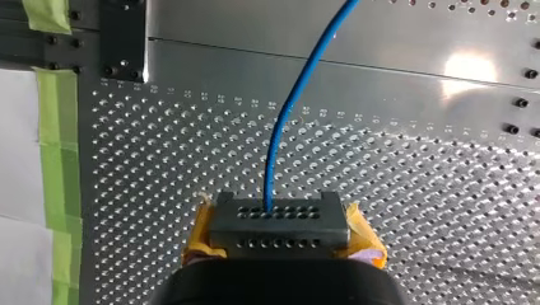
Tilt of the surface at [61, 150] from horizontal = 2°
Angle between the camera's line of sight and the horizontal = 73°
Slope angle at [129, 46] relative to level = 2°
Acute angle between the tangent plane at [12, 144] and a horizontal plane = 1°
